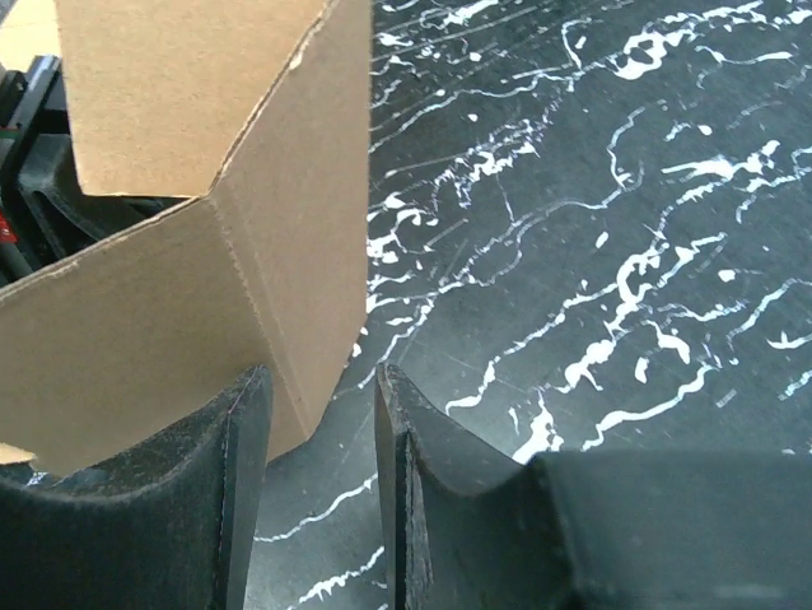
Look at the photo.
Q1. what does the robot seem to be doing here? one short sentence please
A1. it seems to be moving its gripper up to the edge of an open cardboard box, maybe to grab a flap.

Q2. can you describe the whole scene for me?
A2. a dark gripper with two fingers reaches in from the bottom of the view, close to a brown cardboard box on the left. the box has a flap up, and some black parts with a bit of red show behind it. everything is over a black marble-look surface with white veins.

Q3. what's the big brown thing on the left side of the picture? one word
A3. box

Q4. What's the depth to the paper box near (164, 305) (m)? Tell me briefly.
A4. The distance from the camera to the paper box near (164, 305) is 0.114 meters.

